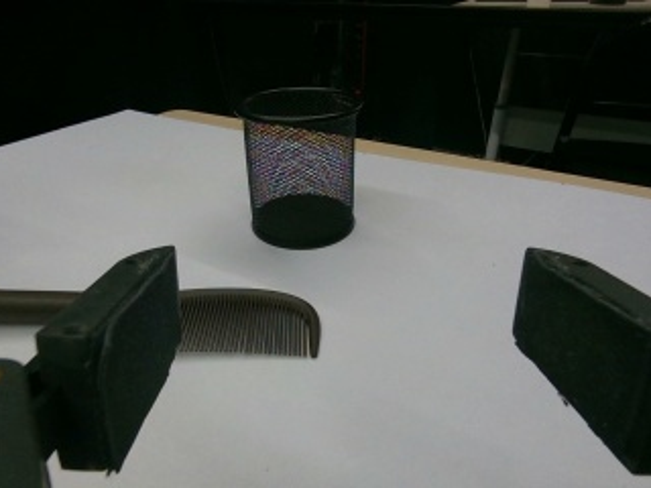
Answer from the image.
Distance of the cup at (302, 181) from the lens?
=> approx. 30.0 cm
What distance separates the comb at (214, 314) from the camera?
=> approx. 26.0 cm
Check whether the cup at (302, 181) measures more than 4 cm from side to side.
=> yes
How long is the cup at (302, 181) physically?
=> approx. 12.7 cm
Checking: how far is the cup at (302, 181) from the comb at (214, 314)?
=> approx. 10.5 cm
